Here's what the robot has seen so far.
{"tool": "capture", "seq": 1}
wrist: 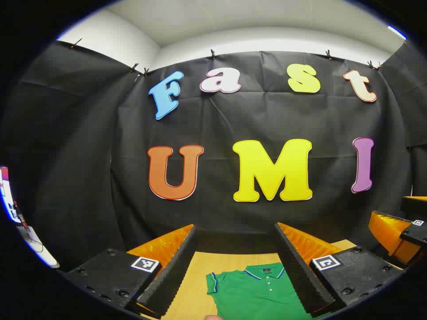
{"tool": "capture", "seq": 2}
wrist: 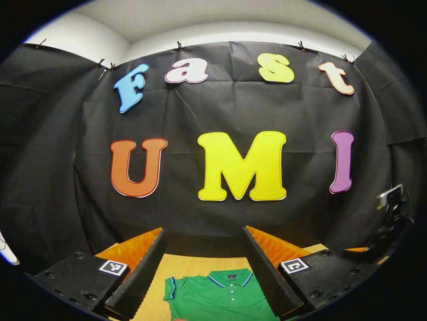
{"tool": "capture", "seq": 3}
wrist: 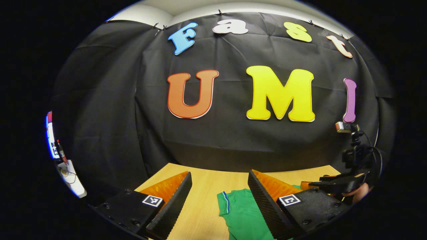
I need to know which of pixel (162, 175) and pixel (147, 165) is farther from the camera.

pixel (147, 165)

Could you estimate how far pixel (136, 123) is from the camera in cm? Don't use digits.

fifty-five centimetres

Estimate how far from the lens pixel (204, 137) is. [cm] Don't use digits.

fifty-one centimetres

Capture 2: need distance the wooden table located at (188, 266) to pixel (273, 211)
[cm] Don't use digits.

forty-four centimetres

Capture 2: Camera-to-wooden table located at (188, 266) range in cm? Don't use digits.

forty-two centimetres

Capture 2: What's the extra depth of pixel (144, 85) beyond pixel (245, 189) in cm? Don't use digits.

eight centimetres

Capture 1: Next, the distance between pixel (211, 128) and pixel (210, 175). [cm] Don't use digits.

twenty-four centimetres

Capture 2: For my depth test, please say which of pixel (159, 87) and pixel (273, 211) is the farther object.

pixel (159, 87)

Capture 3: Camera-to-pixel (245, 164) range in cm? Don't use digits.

fifty centimetres

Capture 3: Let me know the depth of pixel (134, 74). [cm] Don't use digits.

forty-nine centimetres

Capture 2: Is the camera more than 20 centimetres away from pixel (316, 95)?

yep

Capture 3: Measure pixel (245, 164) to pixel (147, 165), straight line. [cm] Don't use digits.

sixty-six centimetres

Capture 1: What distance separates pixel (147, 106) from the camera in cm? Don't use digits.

seventy-four centimetres

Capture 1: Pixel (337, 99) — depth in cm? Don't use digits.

forty-seven centimetres

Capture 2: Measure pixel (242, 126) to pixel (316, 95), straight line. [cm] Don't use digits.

forty-seven centimetres

